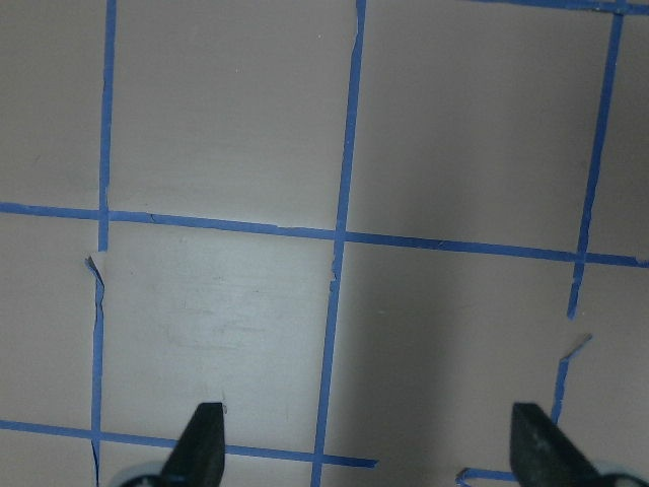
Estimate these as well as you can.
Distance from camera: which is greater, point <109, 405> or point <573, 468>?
point <109, 405>
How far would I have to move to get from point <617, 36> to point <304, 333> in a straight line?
0.414 m
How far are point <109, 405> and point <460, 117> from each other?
0.466 m
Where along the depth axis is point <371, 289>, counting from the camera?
0.475 m
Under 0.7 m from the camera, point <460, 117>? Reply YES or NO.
YES
